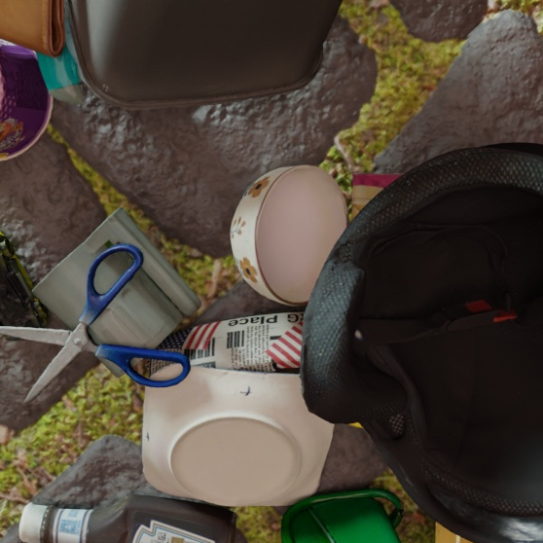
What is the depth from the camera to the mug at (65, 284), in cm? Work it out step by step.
Edge pixels: (71, 251), (159, 345)
Physical span across the line of sight ≈ 10.7 cm
Span in pixels = √((159 - 71)² + (345 - 251)²) = 129 px
Focal length ≈ 890 px
Distance = focal length · physical span / span in pixels = 890 · 10.7 / 129 = 73.8 cm
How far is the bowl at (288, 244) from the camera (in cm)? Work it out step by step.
Edge pixels: (320, 167), (256, 292)
Physical span across the line of sight ≈ 11.5 cm
Span in pixels = √((320 - 256)² + (292 - 167)²) = 140 px
Distance = focal length · physical span / span in pixels = 890 · 11.5 / 140 = 73.1 cm
